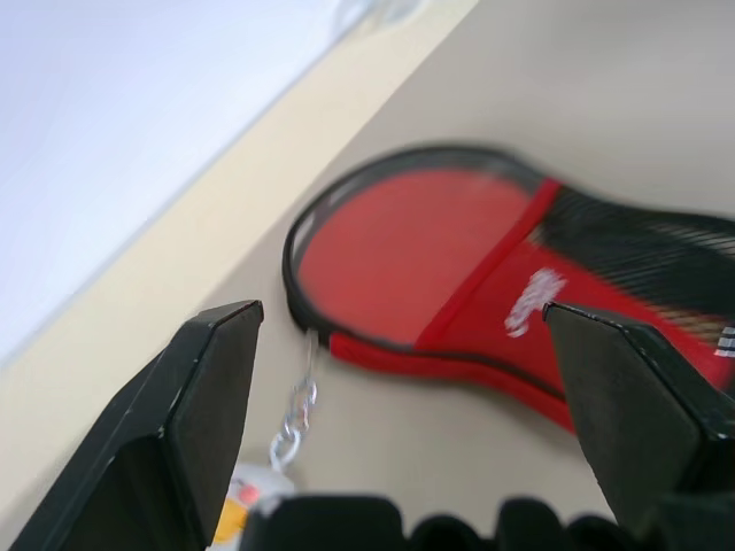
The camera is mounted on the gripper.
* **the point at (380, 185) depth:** 0.341 meters
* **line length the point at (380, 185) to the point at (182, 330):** 0.280 meters
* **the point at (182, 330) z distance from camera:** 0.077 meters
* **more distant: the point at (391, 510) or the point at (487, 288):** The point at (487, 288)
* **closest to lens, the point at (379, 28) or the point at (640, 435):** The point at (640, 435)
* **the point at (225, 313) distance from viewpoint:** 0.086 meters
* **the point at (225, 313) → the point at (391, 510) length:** 0.048 meters
